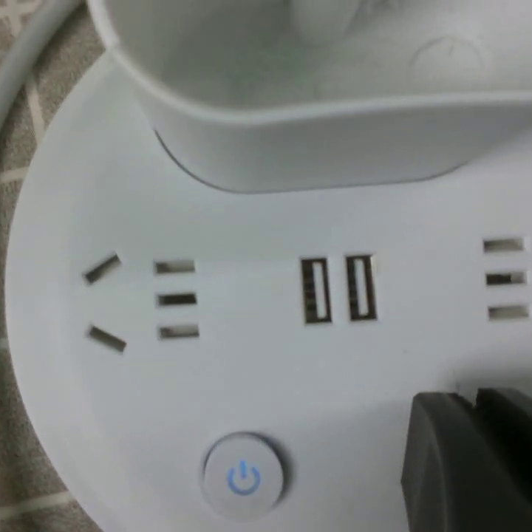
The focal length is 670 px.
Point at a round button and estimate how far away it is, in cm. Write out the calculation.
Pixel: (243, 477)
Opposite edges: (203, 477), (283, 477)
Apparent span = 283 - 203 = 80 px
True span ≈ 1.4 cm
Depth = focal length * true span / apparent span = 670 * 1.4 / 80 = 11.7 cm
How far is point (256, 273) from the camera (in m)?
0.12
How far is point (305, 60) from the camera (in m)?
0.12
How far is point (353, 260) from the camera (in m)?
0.12
